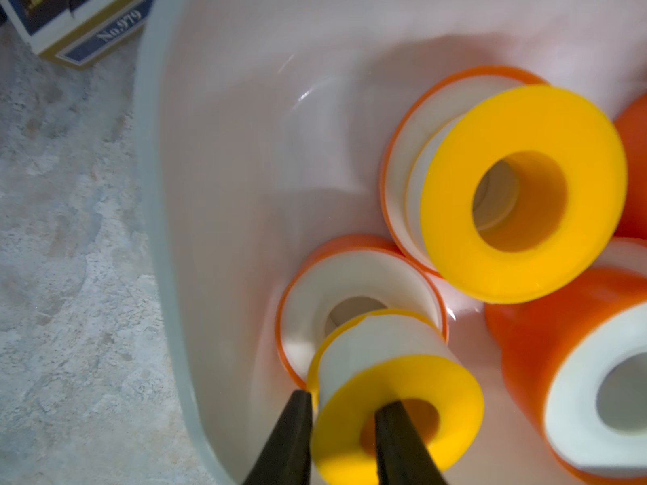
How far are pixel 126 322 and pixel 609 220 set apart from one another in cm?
21.4

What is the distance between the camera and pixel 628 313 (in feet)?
0.247

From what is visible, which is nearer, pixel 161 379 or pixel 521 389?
pixel 521 389

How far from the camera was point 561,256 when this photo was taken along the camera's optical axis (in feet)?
0.246

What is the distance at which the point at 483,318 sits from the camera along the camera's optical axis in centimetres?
13.1

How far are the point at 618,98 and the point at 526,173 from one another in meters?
0.071

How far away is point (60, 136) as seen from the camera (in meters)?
0.138

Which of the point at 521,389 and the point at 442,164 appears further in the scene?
the point at 521,389

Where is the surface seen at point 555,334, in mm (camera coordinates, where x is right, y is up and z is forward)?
(78, -29, 85)

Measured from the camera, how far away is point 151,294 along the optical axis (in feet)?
0.503

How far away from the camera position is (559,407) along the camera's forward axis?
0.085m

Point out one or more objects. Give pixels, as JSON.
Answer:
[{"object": "yellow roll", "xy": [523, 192]}]

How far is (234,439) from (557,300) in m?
0.121

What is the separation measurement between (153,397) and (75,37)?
6.71 inches

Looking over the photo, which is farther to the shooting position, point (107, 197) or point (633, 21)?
point (107, 197)

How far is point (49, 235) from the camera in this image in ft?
0.494

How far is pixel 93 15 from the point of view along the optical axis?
0.107 m

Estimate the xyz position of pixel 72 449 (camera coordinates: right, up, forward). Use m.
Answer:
(-0.160, -0.124, 0.184)
